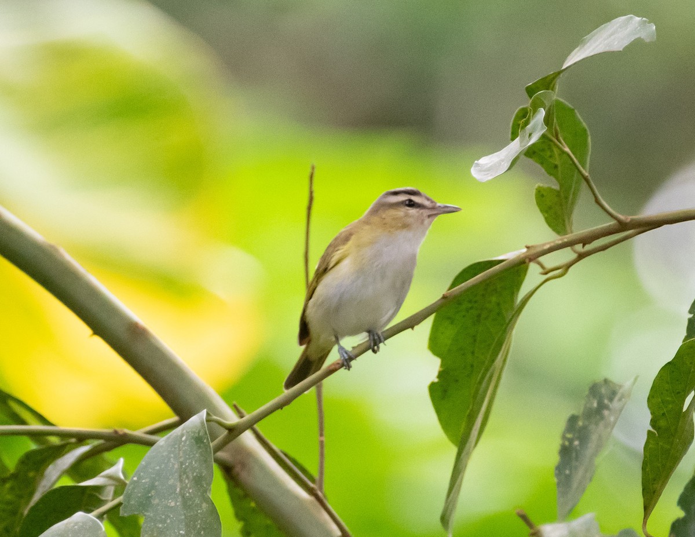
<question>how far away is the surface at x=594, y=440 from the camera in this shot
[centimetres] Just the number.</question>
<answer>46.7</answer>
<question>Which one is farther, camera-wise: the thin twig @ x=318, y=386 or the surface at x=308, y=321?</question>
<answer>surface at x=308, y=321</answer>
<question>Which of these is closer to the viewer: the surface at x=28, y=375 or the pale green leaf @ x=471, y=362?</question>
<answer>pale green leaf @ x=471, y=362</answer>
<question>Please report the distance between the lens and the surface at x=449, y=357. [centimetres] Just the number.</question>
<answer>50.5</answer>
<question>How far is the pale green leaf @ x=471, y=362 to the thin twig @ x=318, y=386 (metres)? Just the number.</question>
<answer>0.070</answer>
